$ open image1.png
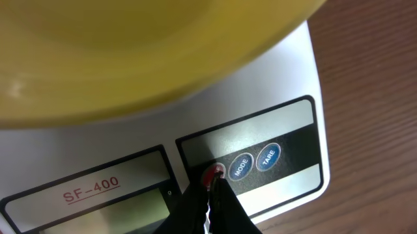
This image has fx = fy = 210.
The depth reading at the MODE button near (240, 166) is 10 cm.
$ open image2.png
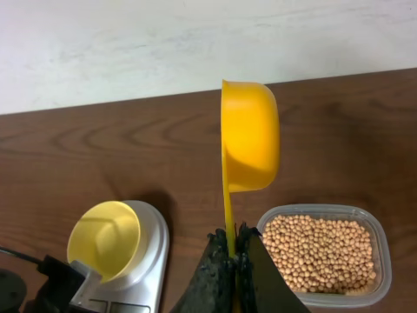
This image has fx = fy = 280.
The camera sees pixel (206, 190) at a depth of 51 cm.
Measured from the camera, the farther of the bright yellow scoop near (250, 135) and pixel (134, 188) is pixel (134, 188).
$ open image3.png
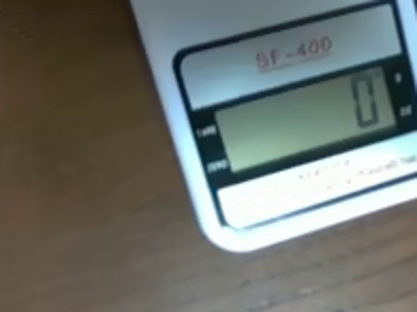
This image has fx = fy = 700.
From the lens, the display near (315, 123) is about 21 cm away.
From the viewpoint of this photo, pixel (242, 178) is 21 cm away.
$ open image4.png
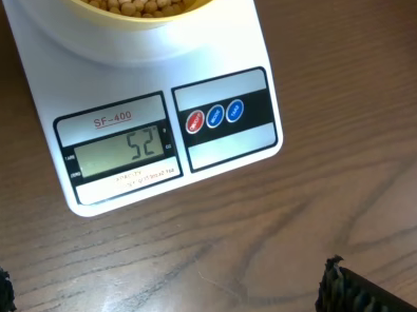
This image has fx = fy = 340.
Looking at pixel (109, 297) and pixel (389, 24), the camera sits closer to pixel (109, 297).
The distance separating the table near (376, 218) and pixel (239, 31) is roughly 19 cm.
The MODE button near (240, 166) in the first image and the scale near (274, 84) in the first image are 4 cm apart.
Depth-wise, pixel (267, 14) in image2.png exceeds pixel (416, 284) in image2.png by 10 cm.
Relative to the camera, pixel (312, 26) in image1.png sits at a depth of 12 cm.
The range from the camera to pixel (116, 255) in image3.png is 22 cm.
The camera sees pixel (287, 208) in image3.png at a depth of 21 cm.
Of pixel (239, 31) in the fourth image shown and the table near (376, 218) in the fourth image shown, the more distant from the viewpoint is the table near (376, 218) in the fourth image shown.
